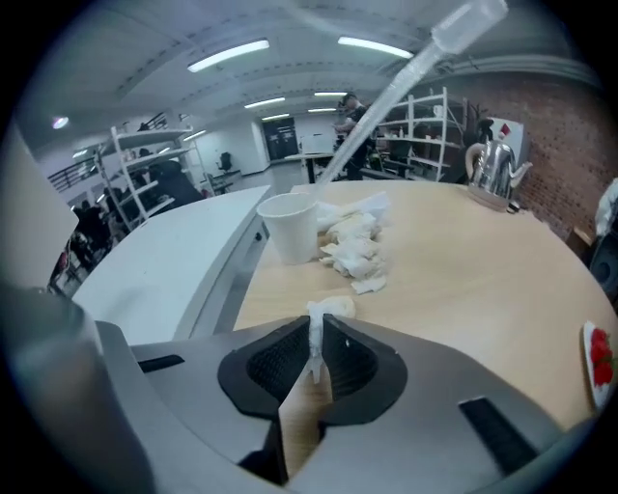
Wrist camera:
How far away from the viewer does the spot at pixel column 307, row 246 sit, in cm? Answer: approx. 17.3 cm
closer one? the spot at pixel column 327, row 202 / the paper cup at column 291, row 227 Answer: the paper cup at column 291, row 227
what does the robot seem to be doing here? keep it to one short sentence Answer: it seems to be cleaning up crumpled tissues from the table.
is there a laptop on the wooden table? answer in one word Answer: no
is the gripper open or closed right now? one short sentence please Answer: it's mostly closed, with the jaws pinching something white.
